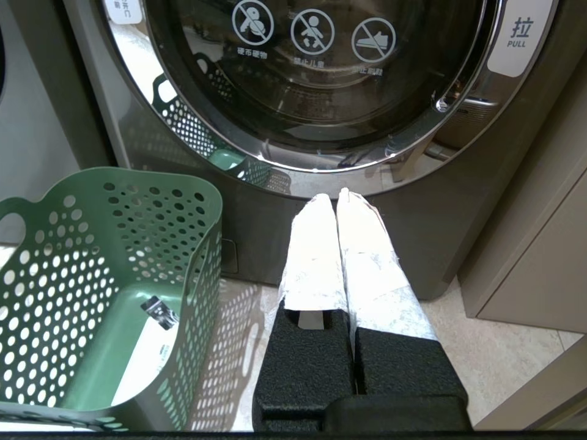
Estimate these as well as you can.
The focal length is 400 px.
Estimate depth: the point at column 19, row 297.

Somewhere near 0.583 m.

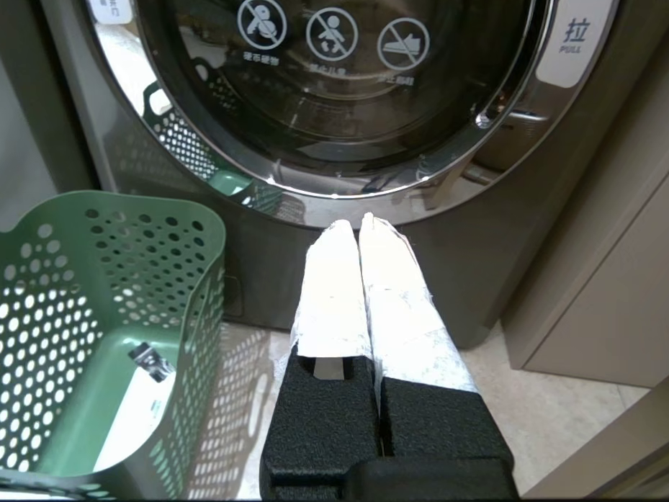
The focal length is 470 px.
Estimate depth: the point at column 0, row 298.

Somewhere near 0.579 m.

